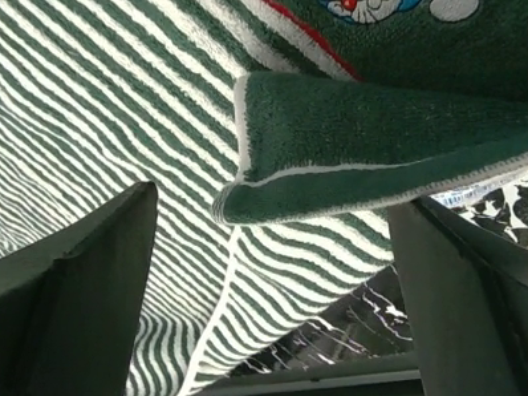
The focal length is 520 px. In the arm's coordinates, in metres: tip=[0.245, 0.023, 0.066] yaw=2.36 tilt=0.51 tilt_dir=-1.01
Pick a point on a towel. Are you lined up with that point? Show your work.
Towel: pixel (303, 16)
Going straight down, the gripper lands at: (293, 163)
Offset right in the image ≈ -0.018 m
Offset up in the image ≈ 0.023 m
Image right, in the arm's axes = (cos(yaw), sin(yaw)) = (cos(2.36), sin(2.36)) = (-0.710, 0.704)
Image up, in the arm's axes = (-sin(yaw), cos(yaw)) = (-0.704, -0.710)
Move = offset right · image right + offset up · image up = -0.018 · (-0.710, 0.704) + 0.023 · (-0.704, -0.710) = (-0.003, -0.029) m
New position = tip + move = (0.245, 0.023) + (-0.003, -0.029) = (0.242, -0.006) m
Distance to move = √((-0.003)² + (-0.029)²) = 0.029 m
Lined up (within 0.02 m)? 0.029 ≥ 0.02, so no
